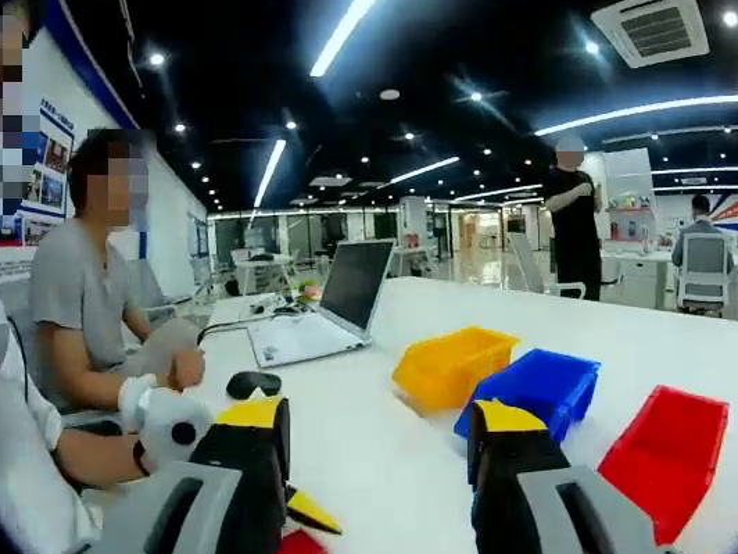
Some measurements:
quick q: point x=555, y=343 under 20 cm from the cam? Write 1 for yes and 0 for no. 0
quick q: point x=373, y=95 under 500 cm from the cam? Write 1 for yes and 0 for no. 1
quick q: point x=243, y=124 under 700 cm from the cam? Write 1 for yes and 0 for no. 1
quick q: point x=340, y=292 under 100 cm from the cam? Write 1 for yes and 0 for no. 1
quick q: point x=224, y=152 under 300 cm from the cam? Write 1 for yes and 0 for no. 0
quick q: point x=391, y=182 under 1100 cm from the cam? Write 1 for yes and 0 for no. 1
